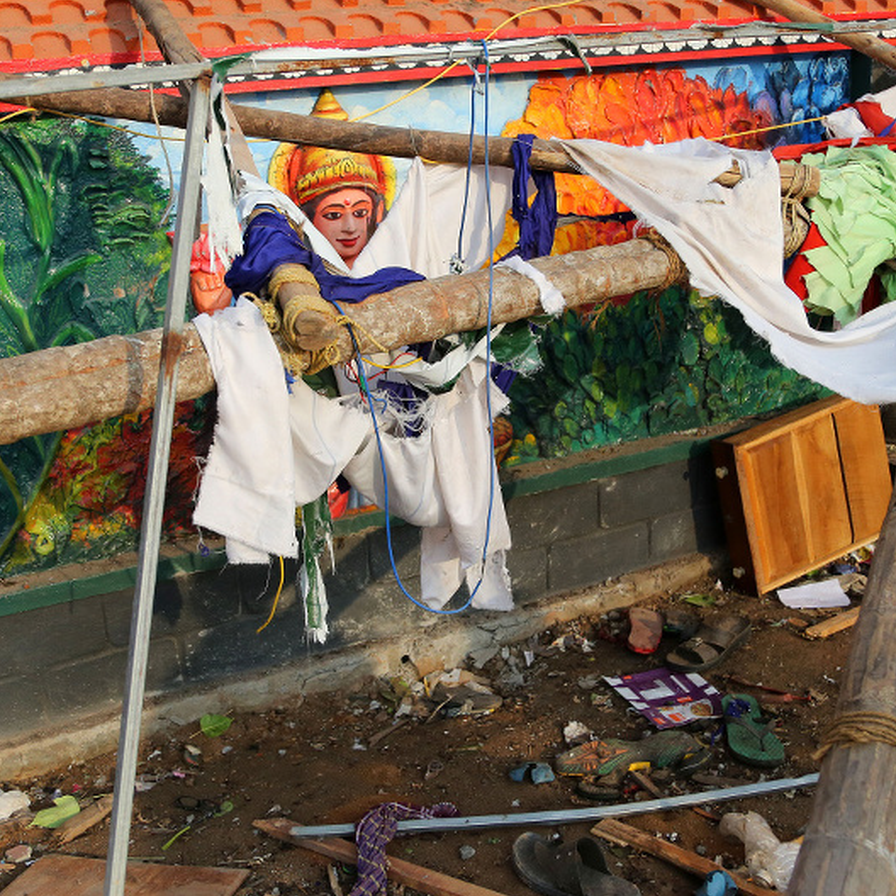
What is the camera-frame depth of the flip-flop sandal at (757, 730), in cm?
446.1
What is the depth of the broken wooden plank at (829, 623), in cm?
538.3
